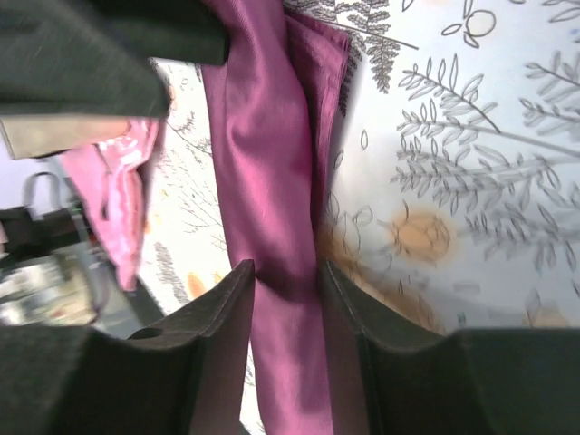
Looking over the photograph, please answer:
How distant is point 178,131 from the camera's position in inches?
9.37

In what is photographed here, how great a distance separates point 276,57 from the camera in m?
0.124

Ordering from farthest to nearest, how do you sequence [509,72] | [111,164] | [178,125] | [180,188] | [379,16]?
[111,164], [180,188], [178,125], [379,16], [509,72]

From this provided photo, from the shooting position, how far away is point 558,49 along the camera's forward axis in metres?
0.080

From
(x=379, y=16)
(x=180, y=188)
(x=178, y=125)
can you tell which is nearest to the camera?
(x=379, y=16)

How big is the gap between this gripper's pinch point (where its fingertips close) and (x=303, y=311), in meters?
0.020

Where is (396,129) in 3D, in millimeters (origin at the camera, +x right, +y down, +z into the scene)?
(35, -30, 117)

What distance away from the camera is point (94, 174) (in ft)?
1.431

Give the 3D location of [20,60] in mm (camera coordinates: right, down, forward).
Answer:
(-72, -43, 94)

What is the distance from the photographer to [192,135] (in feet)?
0.735

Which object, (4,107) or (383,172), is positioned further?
(383,172)

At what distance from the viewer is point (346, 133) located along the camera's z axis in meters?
0.133

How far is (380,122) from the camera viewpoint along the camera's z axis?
4.76 inches

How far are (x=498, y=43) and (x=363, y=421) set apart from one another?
9.4 cm

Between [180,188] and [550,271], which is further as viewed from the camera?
[180,188]

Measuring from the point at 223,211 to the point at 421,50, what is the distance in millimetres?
98

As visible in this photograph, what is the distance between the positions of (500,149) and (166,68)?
0.658 ft

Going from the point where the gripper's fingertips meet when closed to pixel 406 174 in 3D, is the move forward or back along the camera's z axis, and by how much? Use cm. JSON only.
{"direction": "back", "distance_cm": 2.9}

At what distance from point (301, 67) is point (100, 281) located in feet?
2.308

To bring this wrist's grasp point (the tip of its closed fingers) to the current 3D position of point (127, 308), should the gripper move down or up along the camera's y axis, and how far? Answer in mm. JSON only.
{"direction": "down", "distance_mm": 124}

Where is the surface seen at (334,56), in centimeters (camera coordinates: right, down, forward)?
(1.5, -5.7, 12.3)

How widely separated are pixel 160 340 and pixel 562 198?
0.325ft

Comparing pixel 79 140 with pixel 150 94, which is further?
pixel 79 140

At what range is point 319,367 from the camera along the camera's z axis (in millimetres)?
163

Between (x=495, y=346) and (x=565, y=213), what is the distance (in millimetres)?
77

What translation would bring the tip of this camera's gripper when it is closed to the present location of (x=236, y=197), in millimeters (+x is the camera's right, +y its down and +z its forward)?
(-20, -29, -6)

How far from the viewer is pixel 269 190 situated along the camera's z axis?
0.134 m
